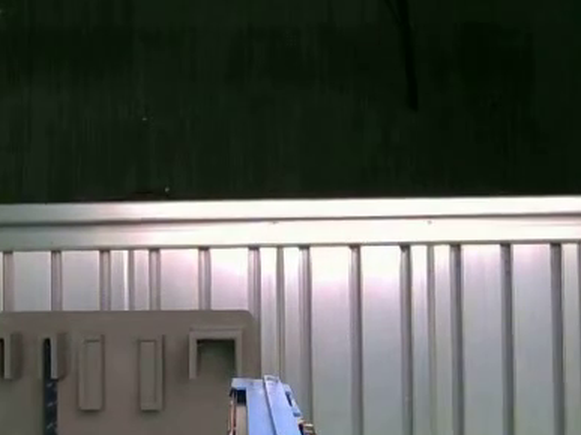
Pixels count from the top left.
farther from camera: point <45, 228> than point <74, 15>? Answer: No.
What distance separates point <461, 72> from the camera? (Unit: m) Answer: 1.35
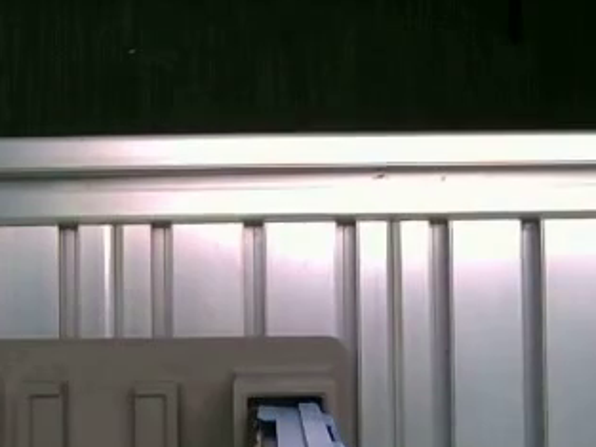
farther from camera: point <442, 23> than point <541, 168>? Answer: Yes.
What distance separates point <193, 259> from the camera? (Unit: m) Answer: 0.32
